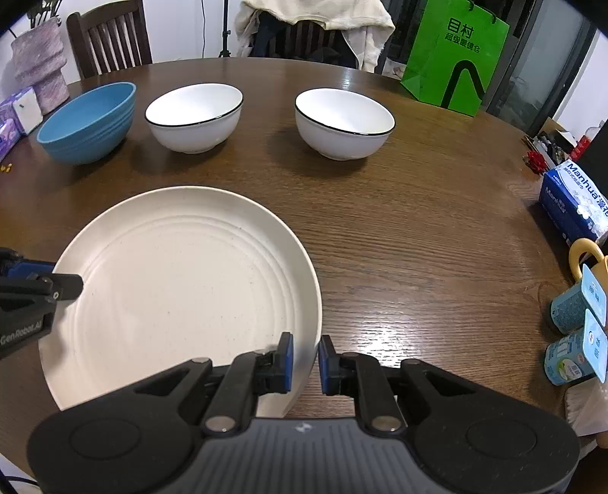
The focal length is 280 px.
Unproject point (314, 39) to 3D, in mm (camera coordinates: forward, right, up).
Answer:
(969, 44, 1085)

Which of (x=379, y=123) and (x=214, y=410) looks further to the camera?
(x=379, y=123)

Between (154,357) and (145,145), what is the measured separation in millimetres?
289

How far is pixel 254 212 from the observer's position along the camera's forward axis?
192mm

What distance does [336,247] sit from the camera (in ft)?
0.831

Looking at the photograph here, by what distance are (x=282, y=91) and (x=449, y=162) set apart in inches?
11.91

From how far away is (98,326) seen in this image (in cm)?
15.3

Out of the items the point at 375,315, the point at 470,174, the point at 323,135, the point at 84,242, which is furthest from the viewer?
the point at 470,174

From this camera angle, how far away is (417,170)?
1.108 feet

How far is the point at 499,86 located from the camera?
149.9 centimetres

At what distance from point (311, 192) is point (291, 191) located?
20 millimetres

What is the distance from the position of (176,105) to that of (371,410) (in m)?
0.380

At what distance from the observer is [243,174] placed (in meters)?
0.288

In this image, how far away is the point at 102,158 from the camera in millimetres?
286

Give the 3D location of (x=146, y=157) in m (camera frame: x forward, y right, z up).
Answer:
(0.291, -0.197, 0.146)

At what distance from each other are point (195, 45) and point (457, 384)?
1.917 metres

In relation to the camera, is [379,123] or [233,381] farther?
[379,123]

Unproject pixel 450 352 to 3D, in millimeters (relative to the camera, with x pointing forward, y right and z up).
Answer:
(215, 126, -67)

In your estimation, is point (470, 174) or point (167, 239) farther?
point (470, 174)

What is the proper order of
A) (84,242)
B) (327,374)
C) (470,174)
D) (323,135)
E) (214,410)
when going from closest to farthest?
(214,410)
(327,374)
(84,242)
(323,135)
(470,174)

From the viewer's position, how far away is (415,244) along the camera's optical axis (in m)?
0.269

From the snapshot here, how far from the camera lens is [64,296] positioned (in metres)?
0.141

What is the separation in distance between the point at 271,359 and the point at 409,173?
31.4 cm
